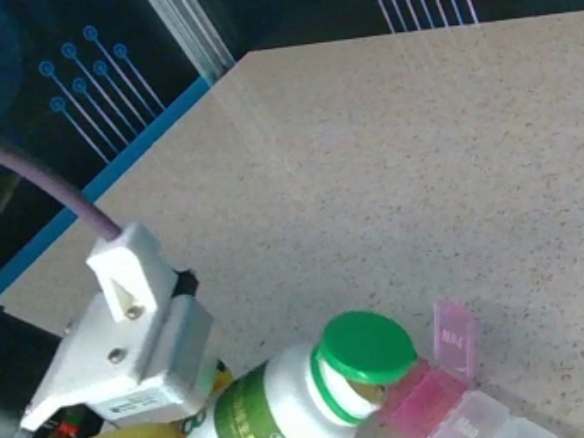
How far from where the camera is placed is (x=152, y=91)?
940 mm

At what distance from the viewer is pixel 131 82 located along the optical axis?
91.7 cm

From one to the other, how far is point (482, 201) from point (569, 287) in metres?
0.109

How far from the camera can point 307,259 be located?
20.33 inches

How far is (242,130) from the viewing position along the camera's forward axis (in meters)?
0.754

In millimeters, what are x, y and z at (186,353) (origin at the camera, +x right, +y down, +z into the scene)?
(-38, 49, 254)

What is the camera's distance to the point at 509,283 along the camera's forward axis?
15.48 inches

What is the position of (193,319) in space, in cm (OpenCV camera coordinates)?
(-3.7, 3.8, 26.5)

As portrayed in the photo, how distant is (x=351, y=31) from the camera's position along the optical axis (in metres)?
0.786

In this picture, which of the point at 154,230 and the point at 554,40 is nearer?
the point at 554,40

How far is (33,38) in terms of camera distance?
2.712 ft

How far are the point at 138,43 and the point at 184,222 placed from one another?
1.194 feet

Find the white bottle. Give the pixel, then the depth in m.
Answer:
(273,416), 0.276 m

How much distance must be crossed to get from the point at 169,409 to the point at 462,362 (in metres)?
0.150

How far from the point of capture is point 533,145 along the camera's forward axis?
0.476 m

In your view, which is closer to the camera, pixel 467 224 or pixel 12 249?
pixel 467 224

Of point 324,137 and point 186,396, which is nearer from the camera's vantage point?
point 186,396

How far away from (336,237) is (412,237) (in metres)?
0.070
